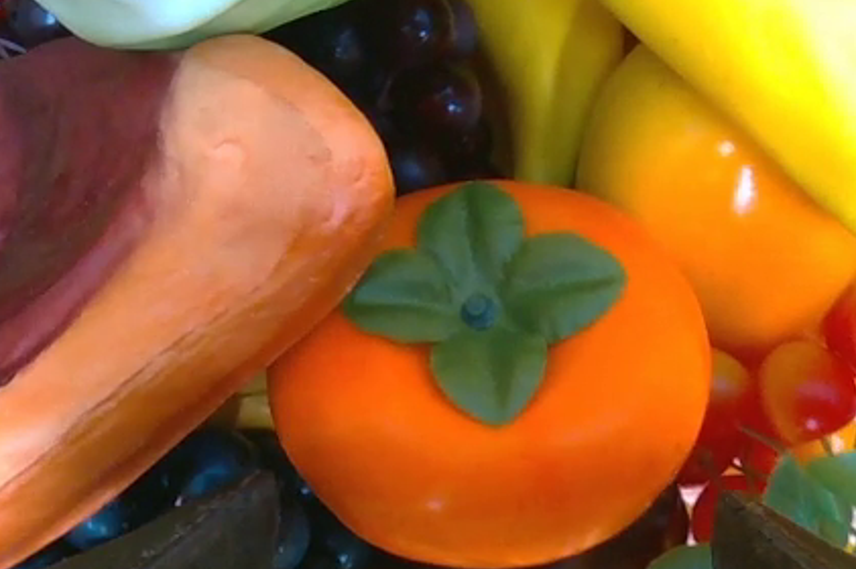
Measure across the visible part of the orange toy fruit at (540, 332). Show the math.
Real span ≈ 8.1 cm
Endpoints: (377, 546), (629, 217)
Span in the image = √((629 - 377)² + (546 - 217)²) = 414 px
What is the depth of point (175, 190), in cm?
11.7
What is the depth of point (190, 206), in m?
0.117
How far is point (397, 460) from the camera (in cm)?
14.0
